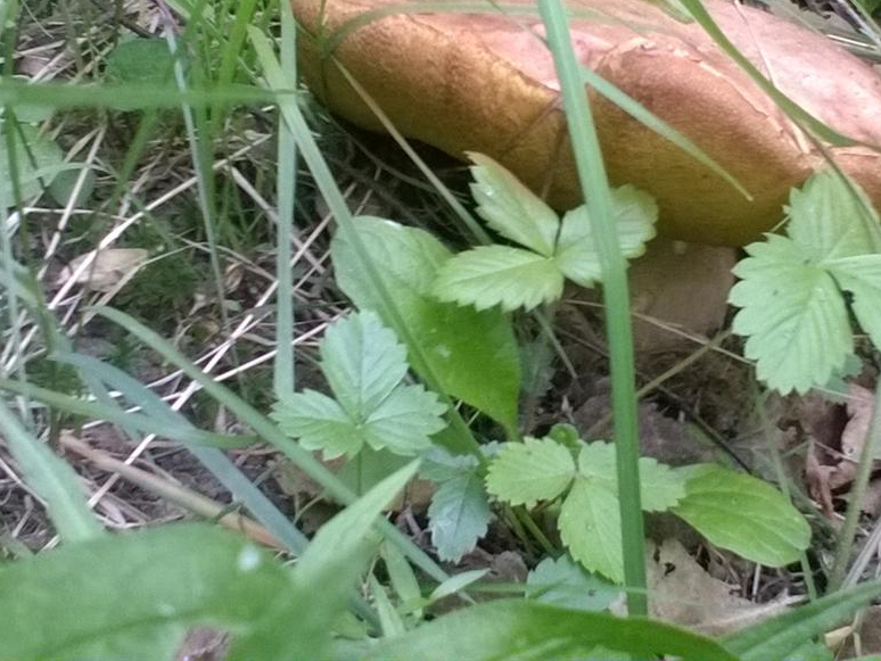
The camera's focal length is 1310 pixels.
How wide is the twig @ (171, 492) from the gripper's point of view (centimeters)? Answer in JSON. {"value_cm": 0.4}
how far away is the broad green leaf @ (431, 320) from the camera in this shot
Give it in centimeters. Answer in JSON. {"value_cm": 28.2}
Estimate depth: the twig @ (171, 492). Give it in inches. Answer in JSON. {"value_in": 10.5}
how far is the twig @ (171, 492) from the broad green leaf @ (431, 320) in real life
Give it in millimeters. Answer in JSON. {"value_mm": 64}
